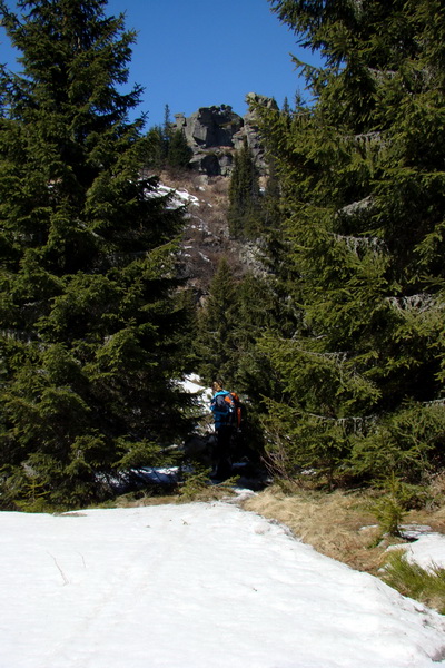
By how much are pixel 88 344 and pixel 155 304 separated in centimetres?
136

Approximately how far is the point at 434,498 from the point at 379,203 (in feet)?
12.6

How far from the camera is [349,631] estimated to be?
2.25 meters

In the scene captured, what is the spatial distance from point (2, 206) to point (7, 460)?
4389 mm

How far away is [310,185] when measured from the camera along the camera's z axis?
7.20 m

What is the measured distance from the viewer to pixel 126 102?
888 centimetres

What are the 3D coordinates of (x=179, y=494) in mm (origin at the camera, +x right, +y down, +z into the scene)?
(-724, 2717, 7238)

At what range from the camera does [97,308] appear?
740cm

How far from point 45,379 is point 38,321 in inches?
42.9

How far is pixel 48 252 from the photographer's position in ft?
24.6

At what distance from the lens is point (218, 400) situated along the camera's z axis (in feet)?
30.8

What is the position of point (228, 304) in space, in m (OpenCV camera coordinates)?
(0.50, -2.41, 35.03)

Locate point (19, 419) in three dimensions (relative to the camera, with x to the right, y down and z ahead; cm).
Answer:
(-327, 137, 691)

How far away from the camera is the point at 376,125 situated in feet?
21.0

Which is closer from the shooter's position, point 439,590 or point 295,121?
point 439,590

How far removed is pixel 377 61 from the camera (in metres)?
6.55

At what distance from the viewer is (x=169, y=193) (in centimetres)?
871

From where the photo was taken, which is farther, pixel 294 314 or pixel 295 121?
pixel 294 314

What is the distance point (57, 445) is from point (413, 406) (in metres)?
5.51

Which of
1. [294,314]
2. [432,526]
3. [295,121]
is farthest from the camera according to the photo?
[294,314]

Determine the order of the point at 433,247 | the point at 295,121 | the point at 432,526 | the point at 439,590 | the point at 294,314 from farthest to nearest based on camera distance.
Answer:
the point at 294,314 > the point at 295,121 > the point at 433,247 > the point at 432,526 > the point at 439,590

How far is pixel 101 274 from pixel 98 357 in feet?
4.98

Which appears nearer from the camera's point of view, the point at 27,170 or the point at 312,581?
the point at 312,581
